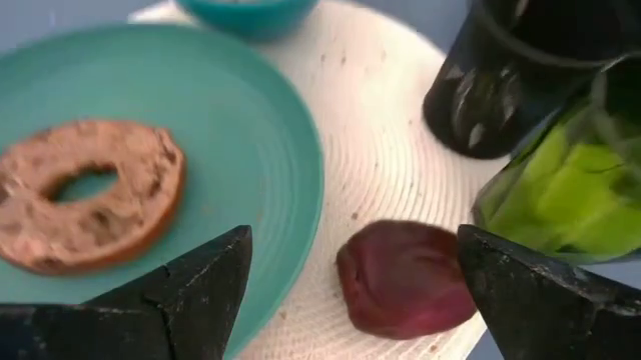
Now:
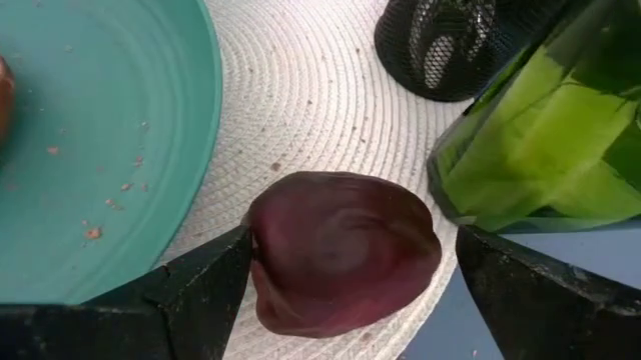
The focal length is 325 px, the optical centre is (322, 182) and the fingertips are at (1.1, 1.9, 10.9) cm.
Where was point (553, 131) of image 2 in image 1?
[565, 190]
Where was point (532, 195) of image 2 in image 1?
[557, 237]
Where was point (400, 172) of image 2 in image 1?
[451, 218]
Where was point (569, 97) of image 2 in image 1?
[576, 166]
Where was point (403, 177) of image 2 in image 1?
[453, 222]
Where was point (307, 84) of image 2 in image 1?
[374, 150]
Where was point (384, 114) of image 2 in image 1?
[434, 172]
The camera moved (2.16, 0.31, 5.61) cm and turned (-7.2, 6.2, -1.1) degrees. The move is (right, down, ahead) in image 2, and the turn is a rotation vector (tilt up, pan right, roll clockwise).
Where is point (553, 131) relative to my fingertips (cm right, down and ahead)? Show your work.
Match in image 1: (565, 190)
Lens distortion: small
Without the rotation = (565, 190) rotated by (7.2, -6.2, 1.1) degrees = (515, 154)
Disparity in x = 515 - 553 = -38 px
Pixels from centre = 515 - 322 = 193 px
Depth = (focal length * move right - pixels from centre * move ahead) / disparity = (325 * 2.16 - 193 * 5.61) / (-38) = (702 - 1082.73) / (-38) = -380.73 / (-38) = 10.0 cm
Right of the camera = (x - centre x) * depth / focal length = (553 - 322) * 10.0 / 325 = 7.1 cm
Down from the camera = (y - centre y) * depth / focal length = (131 - 182) * 10.0 / 325 = -1.6 cm
From the fingertips = (right, down, depth) - fingertips = (7.1, -1.6, 10.0) - (1.1, 1.9, 10.9) = (6.0, -3.5, -0.9) cm
Between the fingers? no
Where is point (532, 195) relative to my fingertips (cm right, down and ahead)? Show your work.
Match in image 1: (557, 237)
Lens distortion: small
Without the rotation = (557, 237) rotated by (7.2, -6.2, 1.1) degrees = (504, 197)
Disparity in x = 504 - 532 = -28 px
Pixels from centre = 504 - 322 = 182 px
Depth = (focal length * move right - pixels from centre * move ahead) / disparity = (325 * 2.16 - 182 * 5.61) / (-28) = (702 - 1021.02) / (-28) = -319.02 / (-28) = 11.4 cm
Right of the camera = (x - centre x) * depth / focal length = (532 - 322) * 11.4 / 325 = 7.4 cm
Down from the camera = (y - centre y) * depth / focal length = (195 - 182) * 11.4 / 325 = 0.5 cm
From the fingertips = (right, down, depth) - fingertips = (7.4, 0.5, 11.4) - (1.1, 1.9, 10.9) = (6.3, -1.4, 0.5) cm
Between the fingers? no
